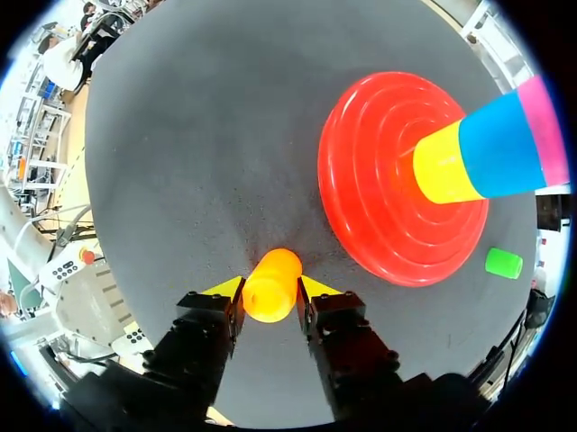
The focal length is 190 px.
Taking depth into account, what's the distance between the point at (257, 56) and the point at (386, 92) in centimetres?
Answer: 11.7 centimetres.
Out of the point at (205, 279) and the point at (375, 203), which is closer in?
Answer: The point at (375, 203).
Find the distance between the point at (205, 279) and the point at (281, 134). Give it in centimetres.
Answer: 12.9 centimetres.
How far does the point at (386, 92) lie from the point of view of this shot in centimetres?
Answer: 10.0 centimetres.
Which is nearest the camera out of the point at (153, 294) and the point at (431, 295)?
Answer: The point at (431, 295).
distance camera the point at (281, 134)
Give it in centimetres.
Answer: 13.1 centimetres.
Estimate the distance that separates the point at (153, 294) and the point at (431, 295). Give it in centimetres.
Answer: 26.7 centimetres.
